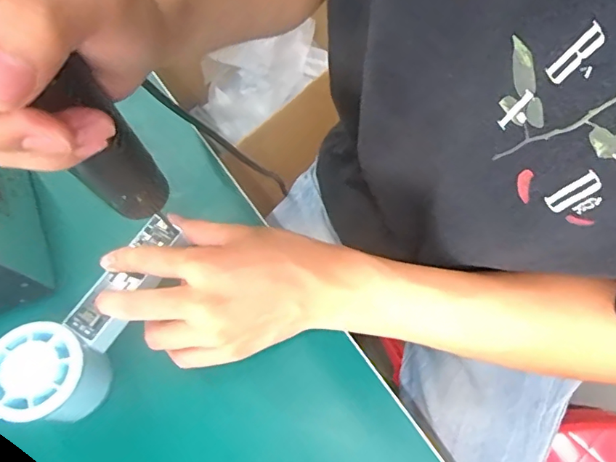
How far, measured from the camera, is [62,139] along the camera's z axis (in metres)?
0.177

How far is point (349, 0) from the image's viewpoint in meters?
0.329

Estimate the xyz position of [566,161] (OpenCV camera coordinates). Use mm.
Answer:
(116, -31, 213)

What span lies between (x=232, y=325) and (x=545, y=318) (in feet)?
0.638

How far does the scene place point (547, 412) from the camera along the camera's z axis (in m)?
0.443

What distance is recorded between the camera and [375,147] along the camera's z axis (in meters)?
0.354

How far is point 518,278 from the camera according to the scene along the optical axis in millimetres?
310

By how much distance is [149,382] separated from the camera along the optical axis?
357mm

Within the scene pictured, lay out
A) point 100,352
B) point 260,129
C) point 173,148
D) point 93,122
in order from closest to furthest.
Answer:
1. point 93,122
2. point 100,352
3. point 173,148
4. point 260,129

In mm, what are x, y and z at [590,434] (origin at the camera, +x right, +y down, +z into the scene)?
(349, 251, 587)

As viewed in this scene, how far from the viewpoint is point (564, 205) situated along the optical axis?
22.6 centimetres

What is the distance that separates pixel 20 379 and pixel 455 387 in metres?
0.350

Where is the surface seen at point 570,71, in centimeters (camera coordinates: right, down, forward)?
(10.5, -6.4, 19.0)

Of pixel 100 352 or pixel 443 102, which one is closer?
pixel 443 102

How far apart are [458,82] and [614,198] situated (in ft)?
0.326

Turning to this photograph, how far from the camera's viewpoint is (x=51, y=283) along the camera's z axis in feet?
1.253

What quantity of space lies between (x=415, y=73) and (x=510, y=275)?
143mm

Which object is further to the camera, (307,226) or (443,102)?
(307,226)

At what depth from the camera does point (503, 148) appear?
0.250m

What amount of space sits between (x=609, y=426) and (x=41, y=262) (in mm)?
637

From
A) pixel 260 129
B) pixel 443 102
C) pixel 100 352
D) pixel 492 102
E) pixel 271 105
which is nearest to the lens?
pixel 492 102

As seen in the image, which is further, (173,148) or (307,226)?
(307,226)

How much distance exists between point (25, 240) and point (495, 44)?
1.100 feet
